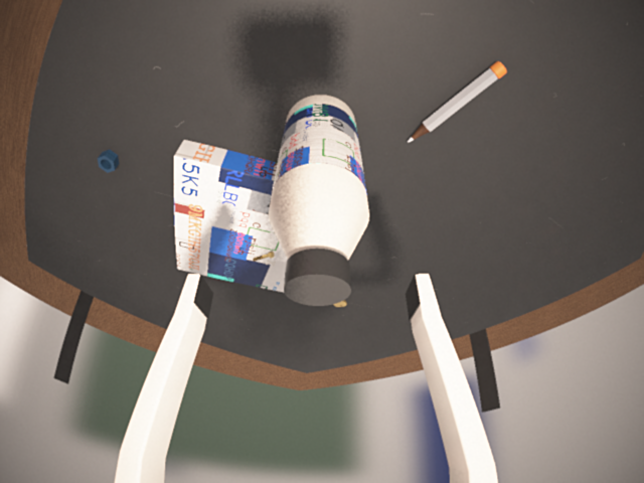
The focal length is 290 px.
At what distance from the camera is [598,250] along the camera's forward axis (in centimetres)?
34.3

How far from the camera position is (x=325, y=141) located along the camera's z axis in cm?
15.5

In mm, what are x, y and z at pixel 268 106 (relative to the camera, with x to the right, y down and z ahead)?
(-40, -100, 200)

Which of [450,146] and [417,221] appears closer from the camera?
[450,146]

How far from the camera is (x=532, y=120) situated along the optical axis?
7.57 inches

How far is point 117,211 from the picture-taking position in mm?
288

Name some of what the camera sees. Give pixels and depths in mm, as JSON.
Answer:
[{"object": "bottle", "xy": [319, 200], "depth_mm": 132}, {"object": "pencil", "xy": [460, 100], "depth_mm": 179}, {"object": "box", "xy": [225, 216], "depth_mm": 261}, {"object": "nut", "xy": [107, 165], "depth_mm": 227}, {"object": "bolt", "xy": [269, 255], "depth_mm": 300}]

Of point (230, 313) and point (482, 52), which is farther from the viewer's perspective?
point (230, 313)

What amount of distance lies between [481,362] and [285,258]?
71.13 inches

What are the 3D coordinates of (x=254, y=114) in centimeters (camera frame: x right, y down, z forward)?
(-5.1, -9.6, 20.5)

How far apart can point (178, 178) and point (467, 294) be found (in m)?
0.443

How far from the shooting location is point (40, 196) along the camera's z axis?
0.847 feet

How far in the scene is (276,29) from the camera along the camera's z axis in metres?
0.153

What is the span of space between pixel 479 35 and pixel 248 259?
0.299m

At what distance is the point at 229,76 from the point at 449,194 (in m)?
0.221

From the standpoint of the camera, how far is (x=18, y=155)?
977mm

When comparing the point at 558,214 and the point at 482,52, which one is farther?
the point at 558,214

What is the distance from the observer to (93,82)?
0.163 m
